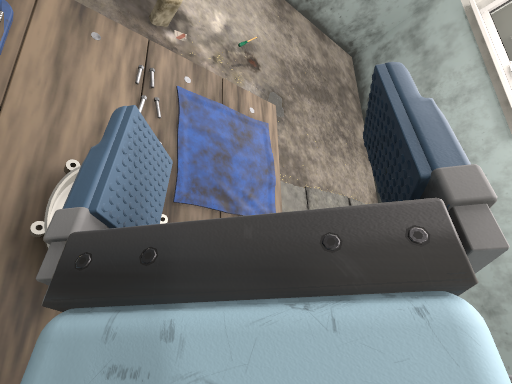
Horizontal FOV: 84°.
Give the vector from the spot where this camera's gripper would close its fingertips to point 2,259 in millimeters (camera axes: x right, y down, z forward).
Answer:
(-278, 105, 186)

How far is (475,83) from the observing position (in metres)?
2.278

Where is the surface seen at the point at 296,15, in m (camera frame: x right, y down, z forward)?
(0.385, -1.676, 2.720)

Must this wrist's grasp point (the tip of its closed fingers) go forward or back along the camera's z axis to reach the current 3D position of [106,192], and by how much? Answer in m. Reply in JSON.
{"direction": "back", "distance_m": 0.032}

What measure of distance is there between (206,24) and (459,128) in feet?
6.853

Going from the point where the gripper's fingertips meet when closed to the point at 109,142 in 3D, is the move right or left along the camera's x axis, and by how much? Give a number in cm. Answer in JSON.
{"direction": "left", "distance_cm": 5.5}

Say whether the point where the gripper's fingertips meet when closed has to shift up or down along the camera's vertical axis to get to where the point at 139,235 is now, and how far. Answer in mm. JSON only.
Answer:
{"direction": "down", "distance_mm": 43}

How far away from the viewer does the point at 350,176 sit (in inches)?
99.07

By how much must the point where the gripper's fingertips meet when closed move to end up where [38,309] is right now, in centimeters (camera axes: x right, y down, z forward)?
(-24.4, 16.3, 19.4)

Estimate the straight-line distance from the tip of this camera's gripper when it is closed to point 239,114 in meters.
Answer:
0.506

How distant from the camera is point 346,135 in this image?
8.810ft

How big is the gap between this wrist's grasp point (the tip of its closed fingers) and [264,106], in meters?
0.585

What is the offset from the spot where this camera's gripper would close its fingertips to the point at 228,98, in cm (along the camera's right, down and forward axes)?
(-5.9, -16.9, 48.6)

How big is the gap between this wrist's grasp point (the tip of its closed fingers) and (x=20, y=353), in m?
0.365

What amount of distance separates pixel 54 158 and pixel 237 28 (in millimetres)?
2046

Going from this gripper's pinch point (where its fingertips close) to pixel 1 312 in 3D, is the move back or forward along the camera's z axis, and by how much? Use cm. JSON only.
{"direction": "forward", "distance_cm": 17.4}

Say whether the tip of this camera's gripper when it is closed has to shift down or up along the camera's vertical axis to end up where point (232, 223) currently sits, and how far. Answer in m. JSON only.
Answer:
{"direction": "down", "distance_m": 0.039}

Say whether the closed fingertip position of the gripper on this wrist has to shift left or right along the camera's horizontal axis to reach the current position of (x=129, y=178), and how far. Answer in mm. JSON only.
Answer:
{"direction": "left", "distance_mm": 48}

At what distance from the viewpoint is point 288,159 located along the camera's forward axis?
2021mm

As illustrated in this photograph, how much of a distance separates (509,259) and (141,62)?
2458 millimetres
